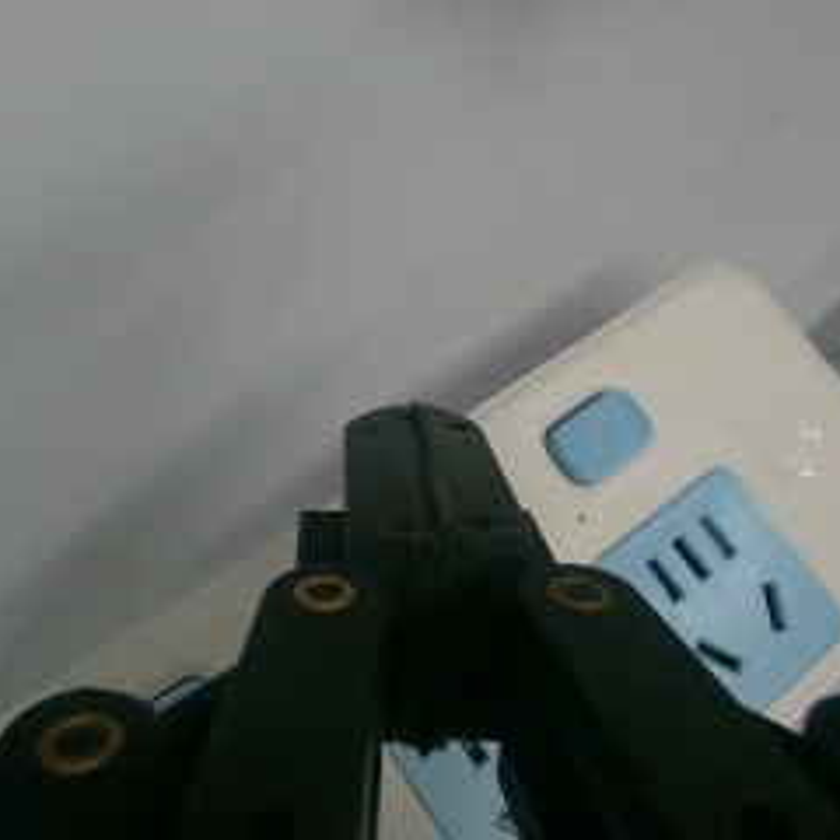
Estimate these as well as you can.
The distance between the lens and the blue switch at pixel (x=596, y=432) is 0.130 m.
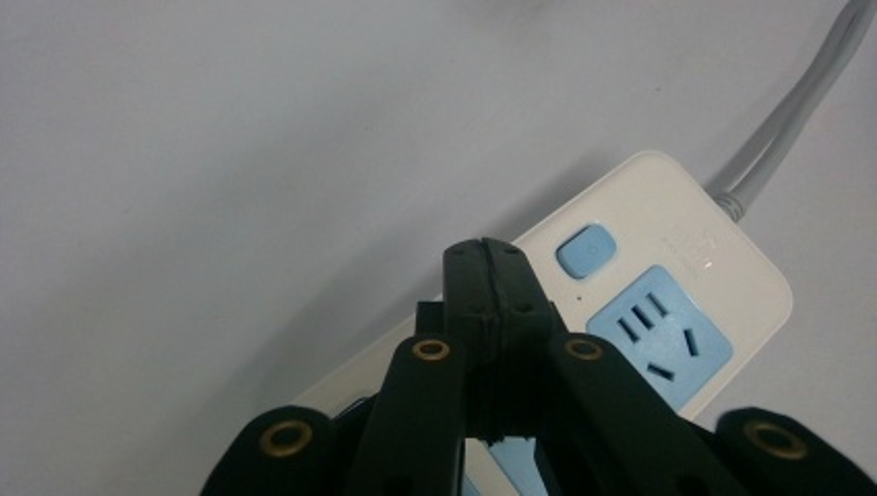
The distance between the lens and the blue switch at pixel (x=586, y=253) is 0.135 m.
